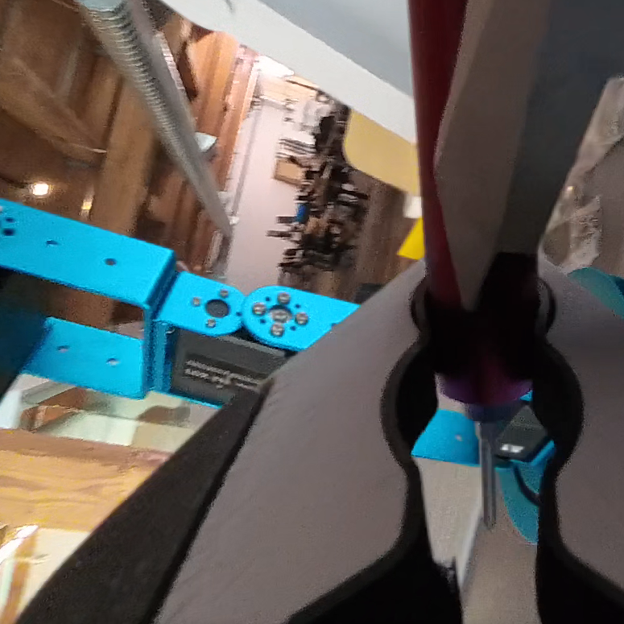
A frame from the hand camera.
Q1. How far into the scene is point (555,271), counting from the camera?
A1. Around 115 millimetres

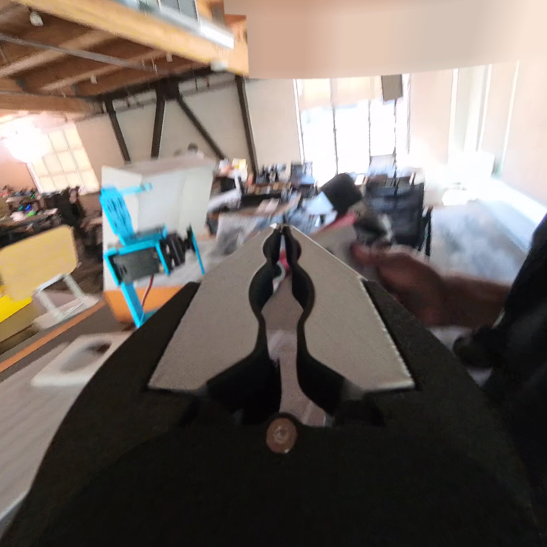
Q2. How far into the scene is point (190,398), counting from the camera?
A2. Around 64 millimetres

